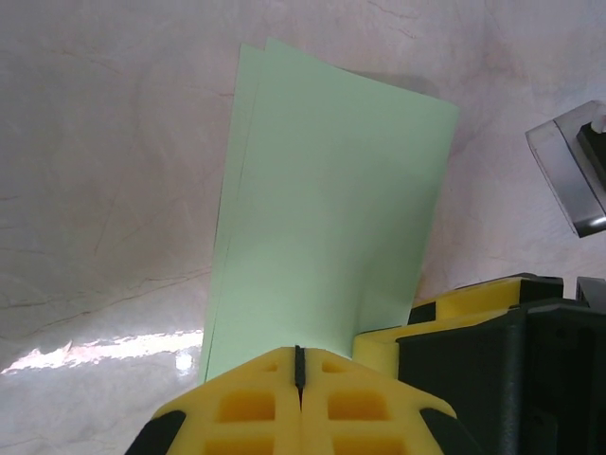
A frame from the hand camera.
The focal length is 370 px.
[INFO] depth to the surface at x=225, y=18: 10.1cm.
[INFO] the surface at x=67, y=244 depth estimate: 9.1cm.
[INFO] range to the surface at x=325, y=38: 12.3cm.
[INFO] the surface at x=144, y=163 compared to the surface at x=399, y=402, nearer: The surface at x=399, y=402.
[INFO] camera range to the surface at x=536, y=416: 10.4cm.
